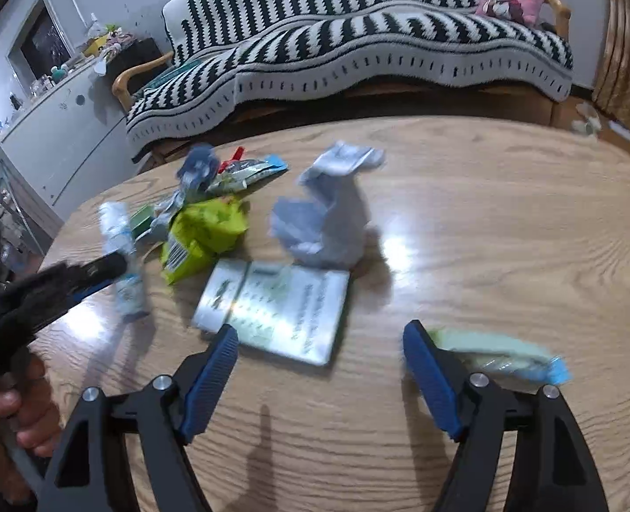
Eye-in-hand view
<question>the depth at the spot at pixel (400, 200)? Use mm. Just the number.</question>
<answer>198</answer>
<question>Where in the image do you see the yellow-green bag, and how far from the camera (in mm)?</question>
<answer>(206, 234), 180 mm</answer>
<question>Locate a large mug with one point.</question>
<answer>Large mug not found</answer>
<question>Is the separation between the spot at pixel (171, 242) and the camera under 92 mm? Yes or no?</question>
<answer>No</answer>
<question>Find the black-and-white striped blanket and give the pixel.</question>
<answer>(364, 58)</answer>
